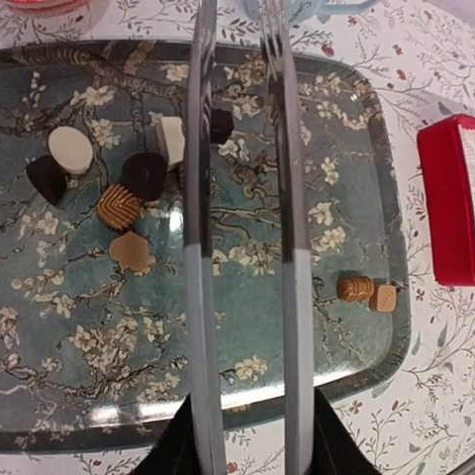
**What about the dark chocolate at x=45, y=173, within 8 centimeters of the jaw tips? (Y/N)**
N

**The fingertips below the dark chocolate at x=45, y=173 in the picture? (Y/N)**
Y

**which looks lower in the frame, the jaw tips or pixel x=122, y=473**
pixel x=122, y=473

